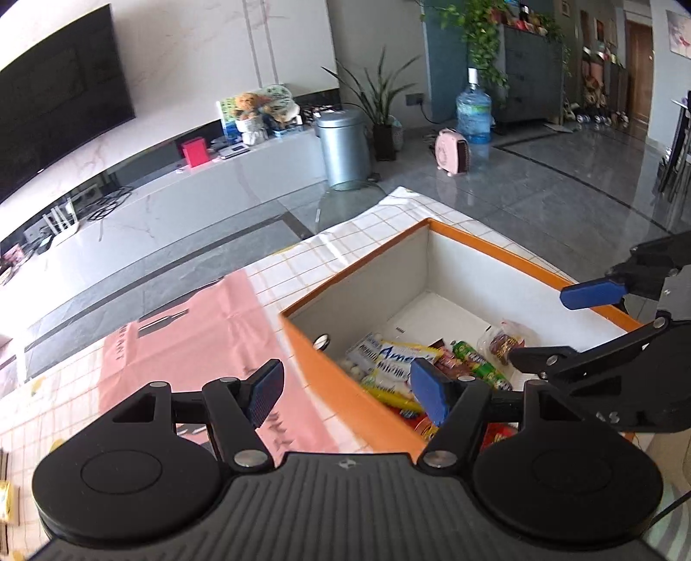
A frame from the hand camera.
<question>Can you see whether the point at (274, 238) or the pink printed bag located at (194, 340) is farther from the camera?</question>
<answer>point at (274, 238)</answer>
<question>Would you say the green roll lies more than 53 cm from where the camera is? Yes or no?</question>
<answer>No.</answer>
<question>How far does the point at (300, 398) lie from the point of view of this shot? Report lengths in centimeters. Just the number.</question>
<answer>33.9</answer>
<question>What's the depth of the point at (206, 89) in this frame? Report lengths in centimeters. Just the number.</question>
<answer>137.1</answer>
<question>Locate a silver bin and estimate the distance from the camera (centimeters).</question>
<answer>(343, 146), 151.8 cm</answer>
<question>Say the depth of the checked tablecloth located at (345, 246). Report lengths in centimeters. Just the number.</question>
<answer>54.1</answer>
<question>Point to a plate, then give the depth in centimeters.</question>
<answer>Plate not found.</answer>
